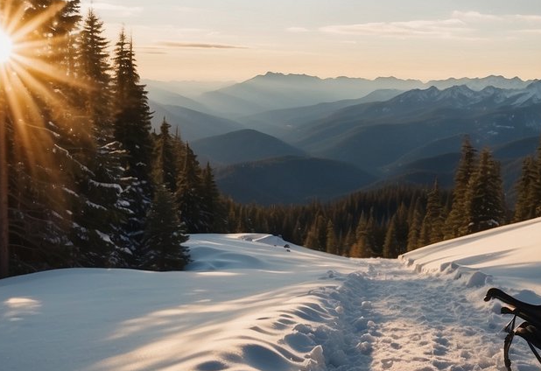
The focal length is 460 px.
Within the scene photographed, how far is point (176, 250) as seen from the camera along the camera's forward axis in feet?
81.5

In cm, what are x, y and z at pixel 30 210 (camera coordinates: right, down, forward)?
(-855, 80, 1803)

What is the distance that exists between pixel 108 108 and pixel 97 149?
718cm

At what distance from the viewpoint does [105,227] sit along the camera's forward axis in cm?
2213

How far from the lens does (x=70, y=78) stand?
1773 centimetres

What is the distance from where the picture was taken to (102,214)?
19.6m

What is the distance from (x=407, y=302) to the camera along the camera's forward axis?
8.66 metres

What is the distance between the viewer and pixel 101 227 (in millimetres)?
20938

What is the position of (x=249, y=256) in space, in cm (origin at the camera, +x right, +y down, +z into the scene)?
(-92, 372, 2534)

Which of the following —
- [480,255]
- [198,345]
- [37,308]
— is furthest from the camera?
[480,255]

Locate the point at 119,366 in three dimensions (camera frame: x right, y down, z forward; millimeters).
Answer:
(-1509, 1836, 5154)

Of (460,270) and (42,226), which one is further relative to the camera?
(42,226)

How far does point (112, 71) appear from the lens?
99.8 feet

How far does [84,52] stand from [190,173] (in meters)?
17.4

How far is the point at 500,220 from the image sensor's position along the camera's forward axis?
37.1 metres

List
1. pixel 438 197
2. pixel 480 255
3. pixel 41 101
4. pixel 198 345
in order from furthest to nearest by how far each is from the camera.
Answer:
pixel 438 197 > pixel 41 101 > pixel 480 255 > pixel 198 345

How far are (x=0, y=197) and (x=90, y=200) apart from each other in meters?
4.81

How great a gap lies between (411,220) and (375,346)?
203 ft

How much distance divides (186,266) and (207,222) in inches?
777

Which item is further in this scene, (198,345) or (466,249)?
(466,249)

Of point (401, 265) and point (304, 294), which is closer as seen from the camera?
point (304, 294)

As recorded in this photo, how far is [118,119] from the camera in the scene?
29.8 metres

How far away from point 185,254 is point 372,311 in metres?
18.2
